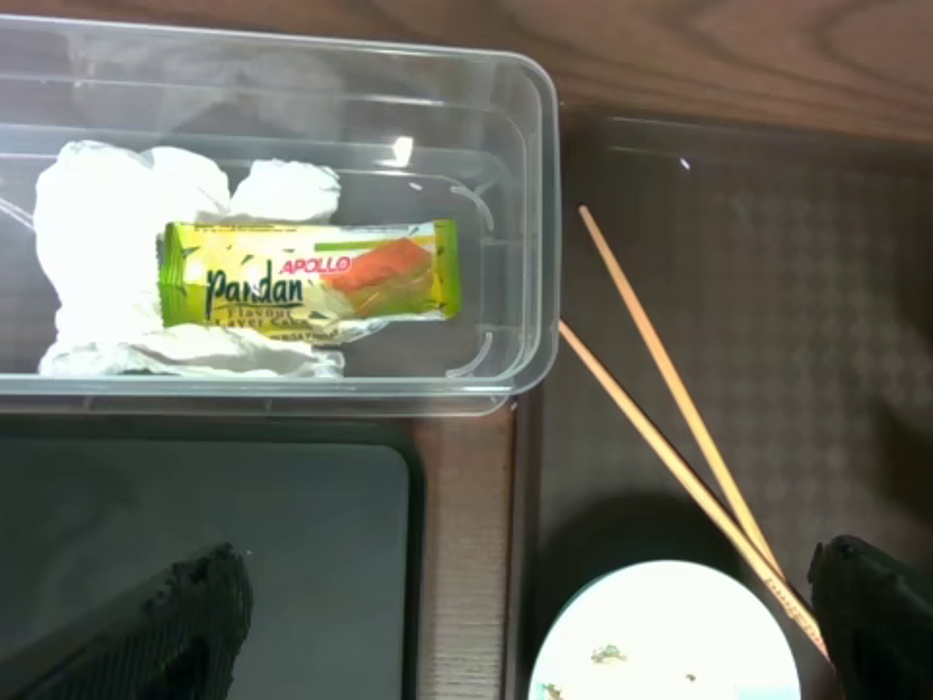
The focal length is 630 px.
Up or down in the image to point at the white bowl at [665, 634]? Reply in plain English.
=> Looks like down.
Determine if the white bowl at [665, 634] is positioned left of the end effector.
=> No
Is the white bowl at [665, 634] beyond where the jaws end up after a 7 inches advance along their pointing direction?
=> No
